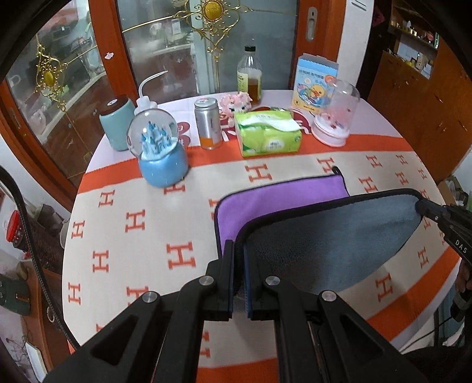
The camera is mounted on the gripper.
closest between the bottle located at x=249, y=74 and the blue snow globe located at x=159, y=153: The blue snow globe
